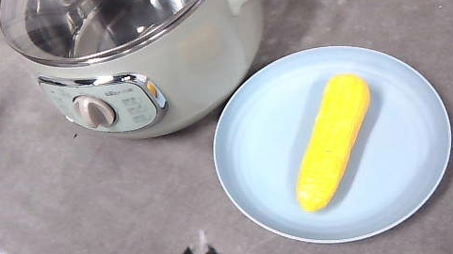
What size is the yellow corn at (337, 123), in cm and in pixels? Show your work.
Physical size ≈ 12.7 cm
Edge pixels: (309, 210), (354, 75)
Size in the image = √((354 - 309)² + (210 - 75)²) = 142 px
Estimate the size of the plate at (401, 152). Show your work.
Physical size ≈ 19.7 cm
Edge pixels: (214, 144), (450, 144)
Size in the image = 450 - 214 = 236 px
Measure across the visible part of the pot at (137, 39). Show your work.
Physical size ≈ 23.2 cm
Edge pixels: (8, 43), (258, 43)
Size in the image = 258 - 8 = 250 px
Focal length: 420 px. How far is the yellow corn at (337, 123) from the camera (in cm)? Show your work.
Distance = focal length · physical size / size in the image = 420 · 12.7 / 142 = 37.6 cm
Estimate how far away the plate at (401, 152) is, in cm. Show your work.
Distance = focal length · physical size / size in the image = 420 · 19.7 / 236 = 35.1 cm
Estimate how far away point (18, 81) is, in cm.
56.9
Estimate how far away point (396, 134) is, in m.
0.377
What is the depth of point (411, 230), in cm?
34.1
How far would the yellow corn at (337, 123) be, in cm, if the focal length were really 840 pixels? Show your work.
Distance = focal length · physical size / size in the image = 840 · 12.7 / 142 = 75.1 cm
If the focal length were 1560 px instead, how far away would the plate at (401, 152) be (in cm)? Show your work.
Distance = focal length · physical size / size in the image = 1560 · 19.7 / 236 = 130.2 cm
